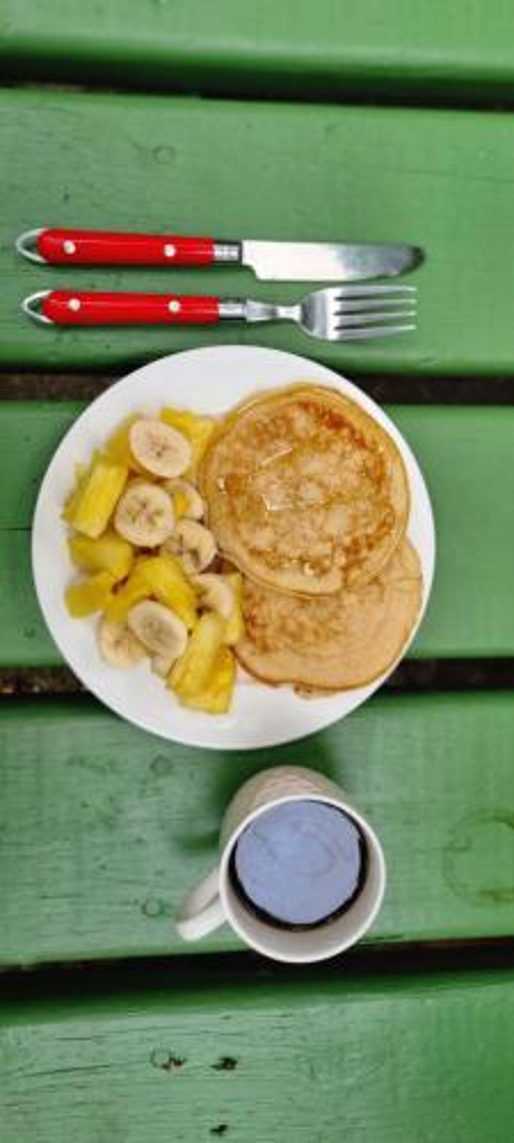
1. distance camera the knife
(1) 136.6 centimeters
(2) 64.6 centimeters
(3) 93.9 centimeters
3
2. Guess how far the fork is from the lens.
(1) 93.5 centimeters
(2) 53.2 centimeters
1
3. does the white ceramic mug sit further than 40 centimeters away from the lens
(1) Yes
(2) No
1
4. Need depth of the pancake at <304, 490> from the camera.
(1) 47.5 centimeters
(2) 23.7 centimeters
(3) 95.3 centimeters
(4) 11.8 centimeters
3
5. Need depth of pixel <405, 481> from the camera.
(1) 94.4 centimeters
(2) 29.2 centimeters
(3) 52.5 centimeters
1
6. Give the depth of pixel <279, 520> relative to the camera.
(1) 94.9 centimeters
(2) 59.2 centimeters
1
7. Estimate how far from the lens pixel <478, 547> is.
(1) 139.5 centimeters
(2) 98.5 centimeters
2
